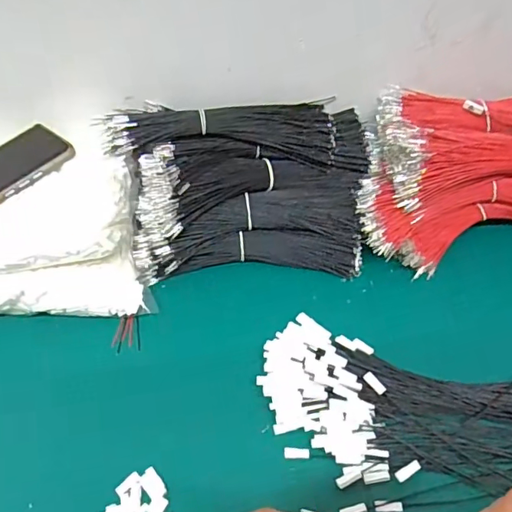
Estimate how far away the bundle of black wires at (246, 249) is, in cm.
50.9
